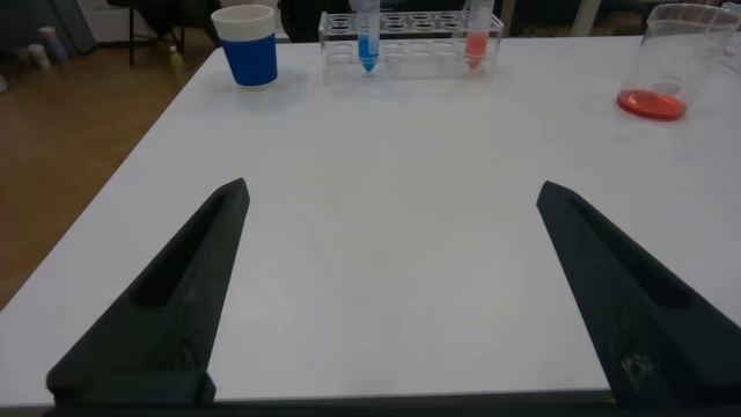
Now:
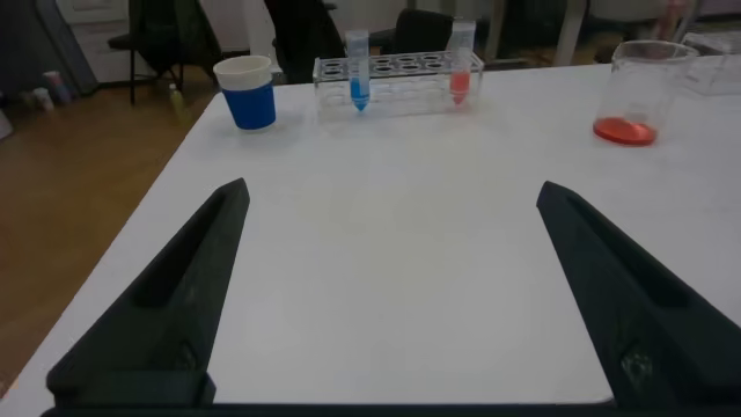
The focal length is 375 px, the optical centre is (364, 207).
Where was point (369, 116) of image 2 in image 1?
[378, 77]
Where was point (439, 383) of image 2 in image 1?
[444, 360]
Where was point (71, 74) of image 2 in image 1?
[67, 31]
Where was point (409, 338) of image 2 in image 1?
[412, 311]
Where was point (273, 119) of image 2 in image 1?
[275, 77]
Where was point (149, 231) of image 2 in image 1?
[138, 187]
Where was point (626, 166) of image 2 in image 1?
[651, 141]
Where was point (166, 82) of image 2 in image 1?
[166, 44]
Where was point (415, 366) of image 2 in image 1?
[418, 340]
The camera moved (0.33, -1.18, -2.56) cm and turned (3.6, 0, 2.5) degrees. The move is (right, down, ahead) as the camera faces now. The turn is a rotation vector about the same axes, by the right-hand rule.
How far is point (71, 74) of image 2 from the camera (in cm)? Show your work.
Match in image 1: (67, 31)
Lens distortion: small
Corrected for the turn = (67, 31) rotated by (-3.6, 0, -2.5) degrees = (68, 72)
Disparity in x = 68 - 71 = -3 px, too small to triangulate
Estimated depth ≈ 262.4 cm
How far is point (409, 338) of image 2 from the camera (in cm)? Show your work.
Match in image 1: (412, 311)
Lens distortion: small
Corrected for the turn = (412, 311) rotated by (-3.6, 0, -2.5) degrees = (418, 335)
Disparity in x = 418 - 409 = 9 px, too small to triangulate
Estimated depth ≈ 27.5 cm
